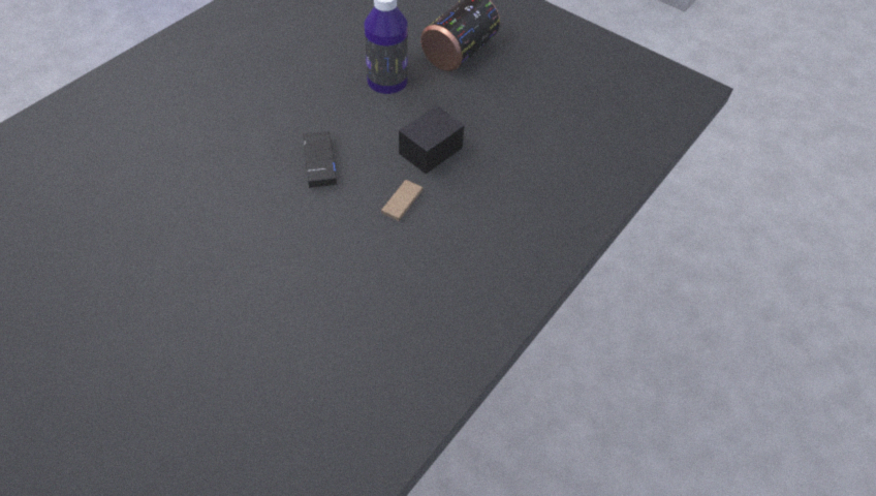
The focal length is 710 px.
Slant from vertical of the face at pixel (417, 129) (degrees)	90 deg
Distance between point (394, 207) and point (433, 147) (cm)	9 cm
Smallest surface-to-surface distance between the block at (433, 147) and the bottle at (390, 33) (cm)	9 cm
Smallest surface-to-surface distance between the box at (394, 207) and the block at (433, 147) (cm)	3 cm
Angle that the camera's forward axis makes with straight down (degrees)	37 deg
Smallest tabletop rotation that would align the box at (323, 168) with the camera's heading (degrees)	14 deg
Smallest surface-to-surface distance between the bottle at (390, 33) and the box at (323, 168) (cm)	11 cm
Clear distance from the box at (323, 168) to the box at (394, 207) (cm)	7 cm
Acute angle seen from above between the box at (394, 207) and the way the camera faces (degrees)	26 deg
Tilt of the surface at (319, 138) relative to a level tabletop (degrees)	0 deg
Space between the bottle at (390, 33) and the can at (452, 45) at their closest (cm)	4 cm
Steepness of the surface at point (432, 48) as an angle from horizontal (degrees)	90 deg
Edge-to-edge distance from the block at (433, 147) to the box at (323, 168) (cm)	9 cm
